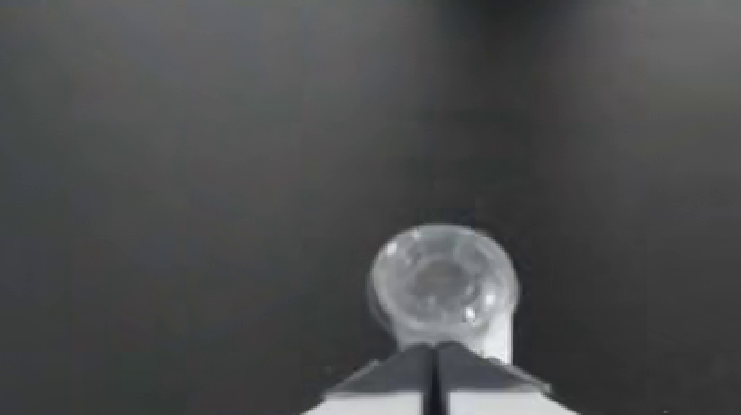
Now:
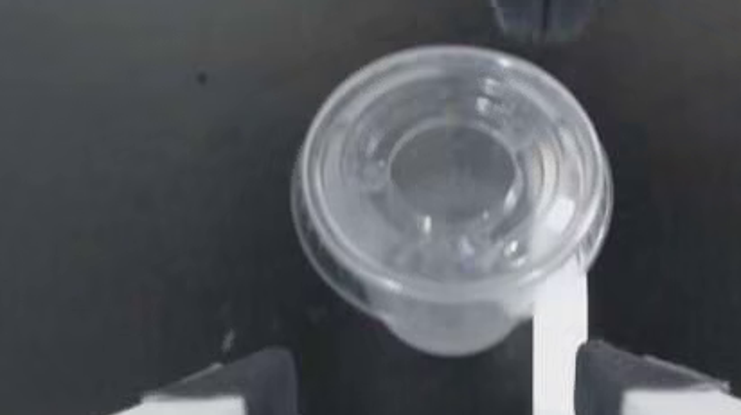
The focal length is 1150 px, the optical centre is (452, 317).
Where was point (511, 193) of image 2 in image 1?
[470, 287]
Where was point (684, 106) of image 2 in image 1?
[564, 267]
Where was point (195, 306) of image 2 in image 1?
[314, 353]
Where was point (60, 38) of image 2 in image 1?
[241, 227]
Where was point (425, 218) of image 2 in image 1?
[431, 297]
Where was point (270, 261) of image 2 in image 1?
[351, 334]
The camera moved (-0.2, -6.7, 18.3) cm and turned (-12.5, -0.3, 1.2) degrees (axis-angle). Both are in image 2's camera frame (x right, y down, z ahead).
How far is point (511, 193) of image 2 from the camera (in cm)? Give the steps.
Match in image 1: (470, 287)
Lens distortion: small
With the camera's turn undone = (470, 287) rotated by (12.5, 0.3, -1.2) degrees = (473, 30)
Disparity in y = 30 - 193 = -163 px
Pixels from centre = 30 - 317 = -287 px
Depth = (focal length × move down - pixels from centre × move ahead) / disparity = (1150 × (-6.7) - (-287) × 18.3) / (-163) = (-7705 - (-5252.1)) / (-163) = -2452.9 / (-163) = 15.0 cm
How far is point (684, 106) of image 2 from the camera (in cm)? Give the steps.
Match in image 1: (564, 267)
Lens distortion: small
With the camera's turn undone = (564, 267) rotated by (12.5, 0.3, -1.2) degrees = (570, 6)
Disparity in x = 570 - 684 = -114 px
Pixels from centre = 570 - 452 = 118 px
Depth = (focal length × move right - pixels from centre × move ahead) / disparity = (1150 × (-0.2) - 118 × 18.3) / (-114) = (-230 - 2159.4) / (-114) = -2389.4 / (-114) = 21.0 cm
